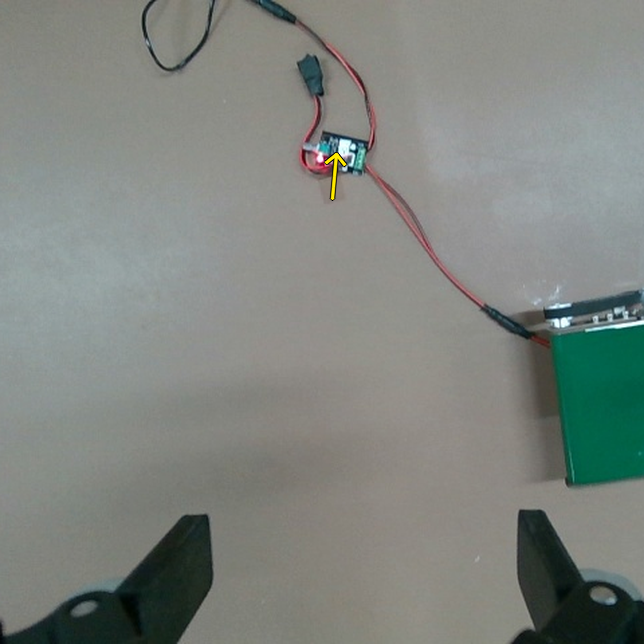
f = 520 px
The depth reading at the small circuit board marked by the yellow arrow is 20.9 inches.
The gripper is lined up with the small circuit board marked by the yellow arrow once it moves 2.2 inches to the left and 8.1 inches up.
